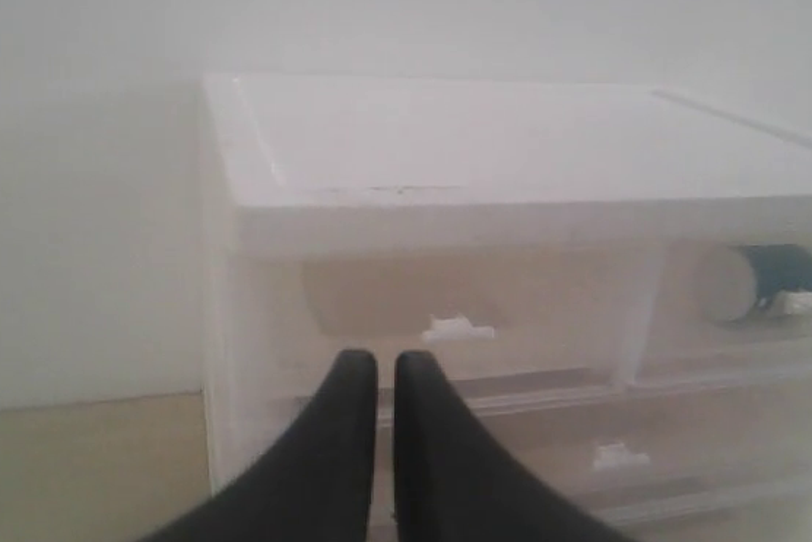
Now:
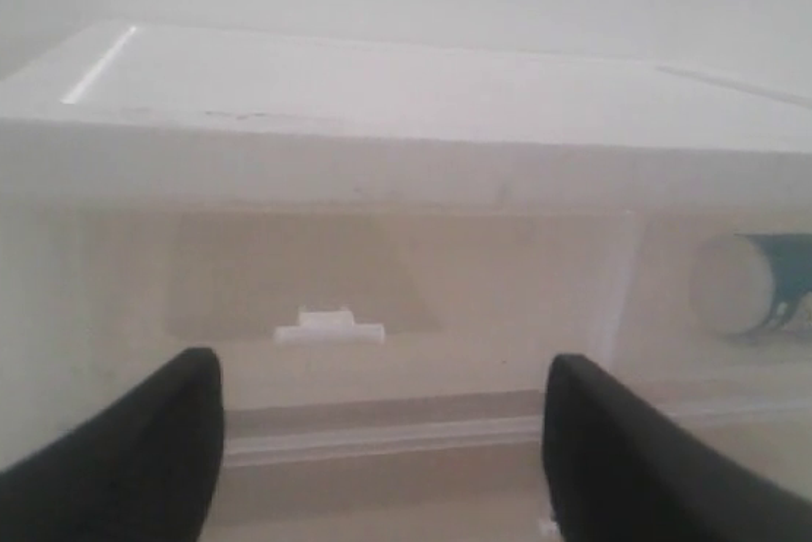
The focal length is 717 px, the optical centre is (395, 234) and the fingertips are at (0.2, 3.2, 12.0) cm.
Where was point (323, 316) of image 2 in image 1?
[449, 322]
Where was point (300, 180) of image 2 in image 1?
[444, 234]
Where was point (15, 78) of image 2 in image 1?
[225, 161]
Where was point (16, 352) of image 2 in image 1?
[246, 352]
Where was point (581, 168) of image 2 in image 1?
[627, 215]
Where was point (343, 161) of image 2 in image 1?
[471, 220]
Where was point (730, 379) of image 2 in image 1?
[725, 354]
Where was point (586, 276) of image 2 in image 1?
[624, 286]
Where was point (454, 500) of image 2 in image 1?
[530, 448]
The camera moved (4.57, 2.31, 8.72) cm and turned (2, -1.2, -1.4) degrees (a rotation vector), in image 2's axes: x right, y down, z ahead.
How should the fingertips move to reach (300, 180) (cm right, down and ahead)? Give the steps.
Same point in image 1: (444, 234)
Lens distortion: small
Corrected for the turn = (444, 234) rotated by (-2, 1.2, 1.4) degrees = (459, 260)
Shift in x = 459 − 300 = 159 px
Pixels from centre = 459 − 395 = 64 px
Depth = (focal length × move right − pixels from centre × move ahead) / shift = (717 × 4.57 − 64 × 8.72) / 159 = (3276.69 − 558.08) / 159 = 2718.61 / 159 = 17.1 cm
Right of the camera = (x − centre x) × depth / focal length = (300 − 395) × 17.1 / 717 = -2.3 cm
Down from the camera = (y − centre y) × depth / focal length = (180 − 234) × 17.1 / 717 = -1.3 cm
Offset = (right, down, depth) − fingertips = (-2.3, -1.3, 17.1) − (0.2, 3.2, 12.0) = (-2.5, -4.5, 5.1) cm
Between the fingers? no
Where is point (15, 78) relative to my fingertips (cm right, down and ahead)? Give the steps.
Same point in image 1: (225, 161)
Lens distortion: small
Corrected for the turn = (225, 161) rotated by (-2, 1.2, 1.4) degrees = (243, 183)
Shift in x = 243 − 15 = 228 px
Pixels from centre = 243 − 395 = -152 px
Depth = (focal length × move right − pixels from centre × move ahead) / shift = (717 × 4.57 − (-152) × 8.72) / 228 = (3276.69 − (-1325.44)) / 228 = 4602.13 / 228 = 20.2 cm
Right of the camera = (x − centre x) × depth / focal length = (15 − 395) × 20.2 / 717 = -10.7 cm
Down from the camera = (y − centre y) × depth / focal length = (78 − 234) × 20.2 / 717 = -4.4 cm
Offset = (right, down, depth) − fingertips = (-10.7, -4.4, 20.2) − (0.2, 3.2, 12.0) = (-10.9, -7.6, 8.2) cm
Between the fingers? no
